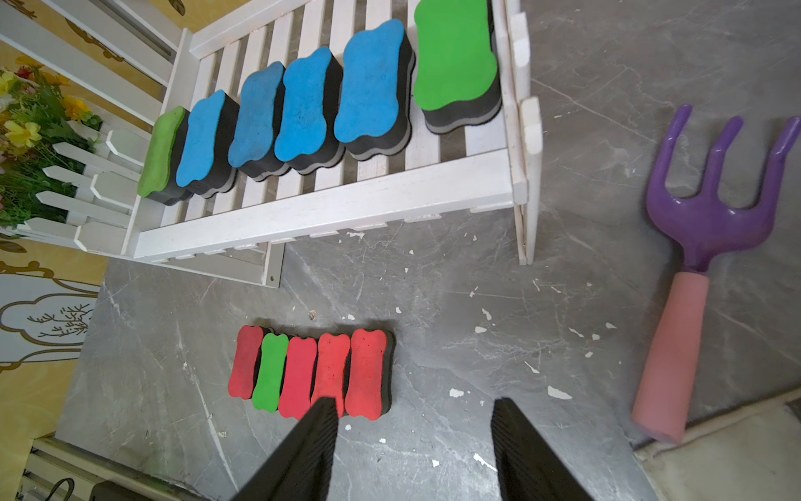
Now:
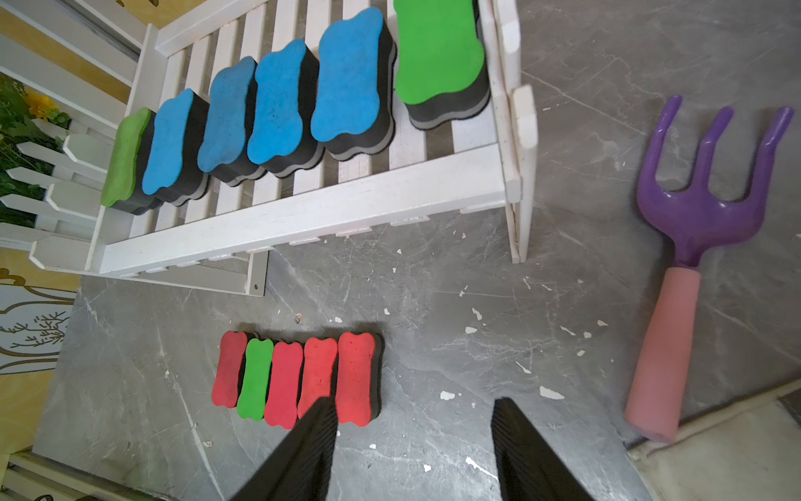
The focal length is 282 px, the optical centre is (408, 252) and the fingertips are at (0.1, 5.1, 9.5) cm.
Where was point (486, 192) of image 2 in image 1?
[495, 193]
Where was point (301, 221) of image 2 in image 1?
[322, 215]
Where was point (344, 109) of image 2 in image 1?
[365, 113]
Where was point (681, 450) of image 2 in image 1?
[688, 451]
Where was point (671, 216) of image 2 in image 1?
[680, 223]
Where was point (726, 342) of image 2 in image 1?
[734, 347]
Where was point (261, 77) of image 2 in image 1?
[288, 81]
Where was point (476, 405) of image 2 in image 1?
[484, 403]
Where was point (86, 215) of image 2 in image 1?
[124, 204]
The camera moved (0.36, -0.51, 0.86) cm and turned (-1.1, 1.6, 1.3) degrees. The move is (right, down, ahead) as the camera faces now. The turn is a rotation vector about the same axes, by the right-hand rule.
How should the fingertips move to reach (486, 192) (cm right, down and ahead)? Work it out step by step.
Match in image 1: (495, 193)
Lens distortion: small
Corrected for the turn = (495, 193) rotated by (1.1, -1.6, -1.3) degrees = (485, 186)
Parallax in y = 186 - 192 = -6 px, too small to triangulate
Estimated depth ≈ 11.3 cm
Right of the camera ≈ 3.1 cm
Down from the camera ≈ -2.2 cm
Offset = (right, down, depth) - fingertips = (3.1, -2.2, 11.3) - (0.1, 5.1, 9.5) = (3.0, -7.3, 1.8) cm
Would the fingertips close on that exact spot? no
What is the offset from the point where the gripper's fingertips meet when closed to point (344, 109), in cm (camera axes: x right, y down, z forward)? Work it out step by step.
Match in image 1: (365, 113)
Lens distortion: small
Corrected for the turn = (365, 113) rotated by (1.1, -1.6, -1.3) degrees = (353, 107)
Parallax in x = 353 - 344 = 9 px, too small to triangulate
Estimated depth ≈ 13.9 cm
Right of the camera ≈ -3.2 cm
Down from the camera ≈ -6.6 cm
Offset = (right, down, depth) - fingertips = (-3.2, -6.6, 13.9) - (0.1, 5.1, 9.5) = (-3.3, -11.7, 4.4) cm
Would the fingertips close on that exact spot? no
